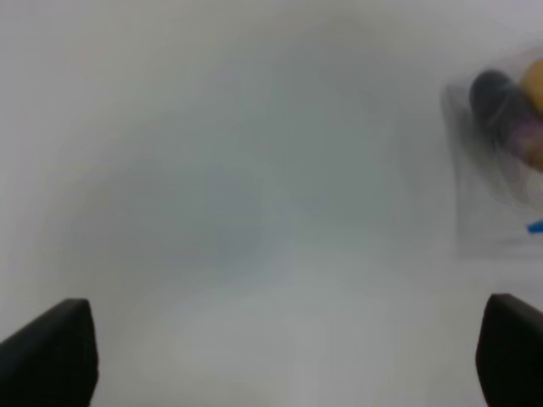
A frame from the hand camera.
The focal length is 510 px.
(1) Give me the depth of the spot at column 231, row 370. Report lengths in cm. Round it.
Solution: 33
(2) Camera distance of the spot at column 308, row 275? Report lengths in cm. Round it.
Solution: 37
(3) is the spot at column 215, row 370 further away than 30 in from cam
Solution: No.
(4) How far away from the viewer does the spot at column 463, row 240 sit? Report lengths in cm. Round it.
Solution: 38
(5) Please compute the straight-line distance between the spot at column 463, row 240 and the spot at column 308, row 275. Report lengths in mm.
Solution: 118
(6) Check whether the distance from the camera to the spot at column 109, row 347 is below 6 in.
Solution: No.
